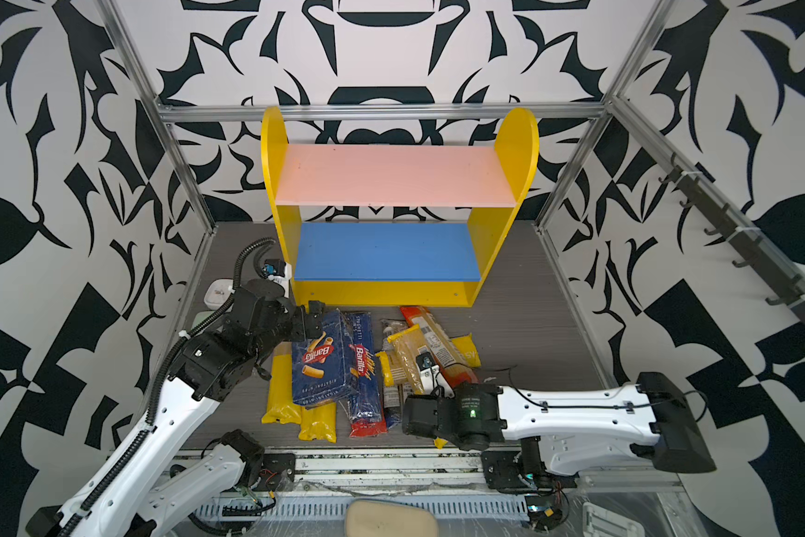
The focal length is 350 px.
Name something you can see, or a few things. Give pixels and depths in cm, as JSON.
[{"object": "blue Barilla spaghetti bag", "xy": [363, 406], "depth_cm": 78.2}, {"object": "yellow shelf unit", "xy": [394, 225], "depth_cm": 126.7}]
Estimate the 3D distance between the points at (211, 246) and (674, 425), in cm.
120.9
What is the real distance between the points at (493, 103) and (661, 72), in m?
0.356
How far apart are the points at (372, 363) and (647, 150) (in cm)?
79.9
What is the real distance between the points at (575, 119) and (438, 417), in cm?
91.1
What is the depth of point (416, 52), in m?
0.851
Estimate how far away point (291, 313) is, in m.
0.607
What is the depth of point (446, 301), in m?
1.021
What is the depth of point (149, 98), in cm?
91.0
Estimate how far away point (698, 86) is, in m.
0.706
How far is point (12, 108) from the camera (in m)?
0.565
